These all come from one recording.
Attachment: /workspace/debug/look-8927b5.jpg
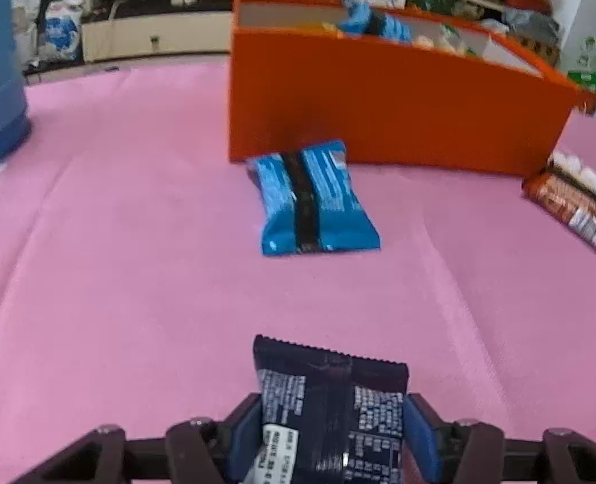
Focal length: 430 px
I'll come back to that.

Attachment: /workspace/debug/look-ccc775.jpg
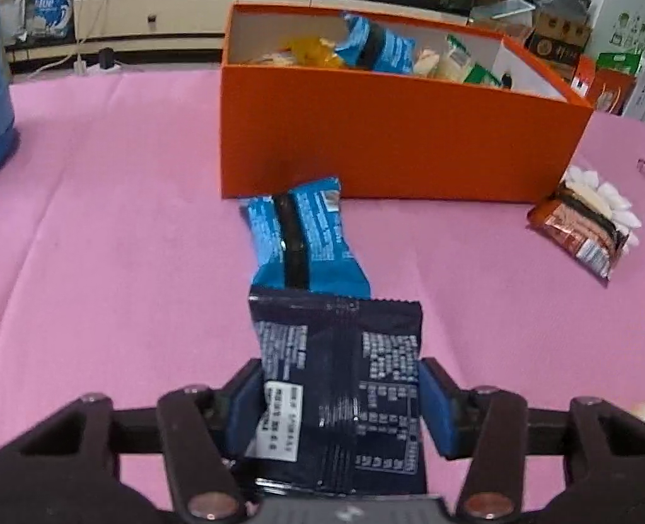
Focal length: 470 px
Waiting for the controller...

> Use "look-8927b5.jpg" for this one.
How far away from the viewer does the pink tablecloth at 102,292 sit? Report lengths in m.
About 0.215 m
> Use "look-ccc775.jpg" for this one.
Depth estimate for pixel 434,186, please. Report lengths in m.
About 0.355 m
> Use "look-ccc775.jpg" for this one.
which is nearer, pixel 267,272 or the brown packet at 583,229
Pixel 267,272
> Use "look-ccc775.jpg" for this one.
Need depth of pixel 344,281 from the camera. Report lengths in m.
About 0.283 m
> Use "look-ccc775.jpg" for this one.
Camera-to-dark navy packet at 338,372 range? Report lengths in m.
About 0.147 m
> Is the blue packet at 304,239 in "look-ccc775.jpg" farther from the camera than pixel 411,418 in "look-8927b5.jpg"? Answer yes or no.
Yes
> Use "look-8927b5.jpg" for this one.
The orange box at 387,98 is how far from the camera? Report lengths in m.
About 0.290 m
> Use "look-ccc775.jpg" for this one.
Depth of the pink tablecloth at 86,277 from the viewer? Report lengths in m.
About 0.271 m
